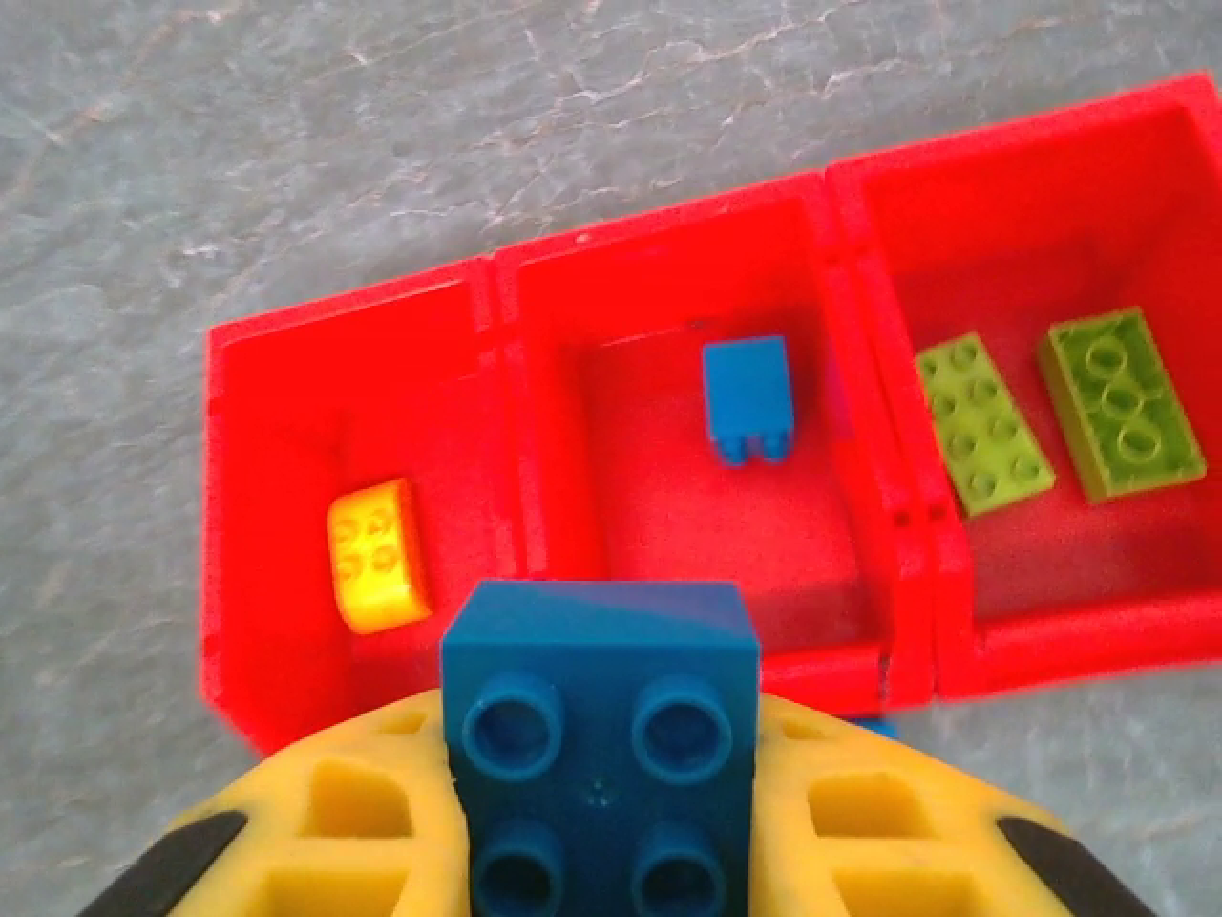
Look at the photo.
Is the 70 mm finger gap too small to fit the yellow lego at (x=371, y=524)?
Answer: nope
Where is the yellow lego at (x=371, y=524) relative to the blue two-by-three brick at (x=600, y=702) in the image, left or right?
Answer: left
So to get the yellow lego at (x=371, y=524) to the blue two-by-three brick at (x=600, y=702), are we moving it closer to the camera or farther from the camera?
Answer: closer
